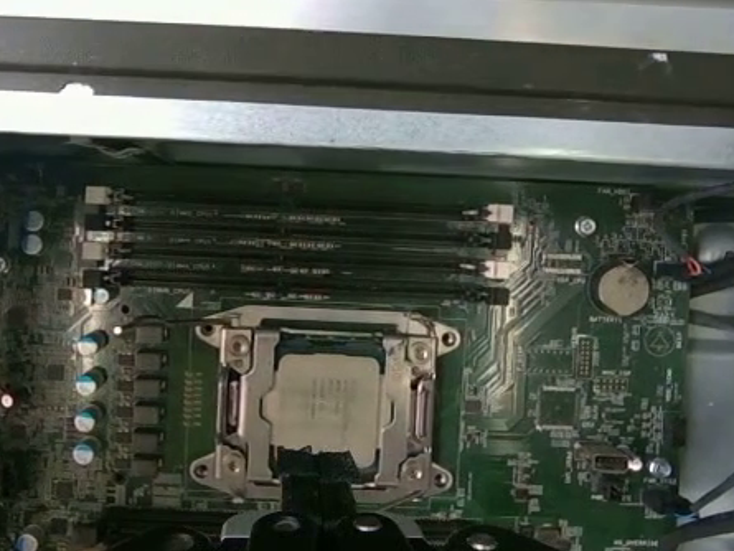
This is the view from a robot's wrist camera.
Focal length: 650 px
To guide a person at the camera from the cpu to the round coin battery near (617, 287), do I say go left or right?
right
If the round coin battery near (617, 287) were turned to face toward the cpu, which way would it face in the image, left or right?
left
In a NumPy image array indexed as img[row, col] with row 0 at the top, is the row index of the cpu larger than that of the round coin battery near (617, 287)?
yes
